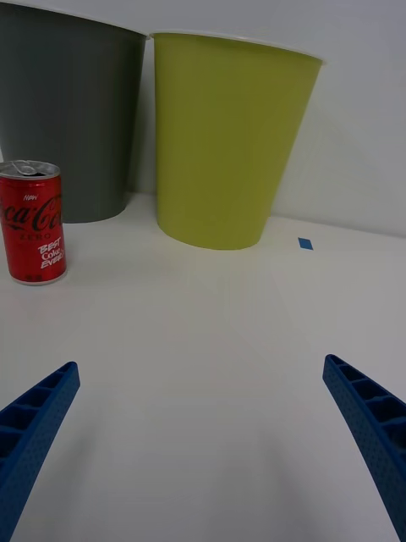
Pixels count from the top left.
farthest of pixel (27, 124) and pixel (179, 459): pixel (27, 124)
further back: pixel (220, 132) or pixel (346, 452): pixel (220, 132)
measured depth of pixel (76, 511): 16 cm
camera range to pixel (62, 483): 17 cm
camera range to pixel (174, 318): 30 cm
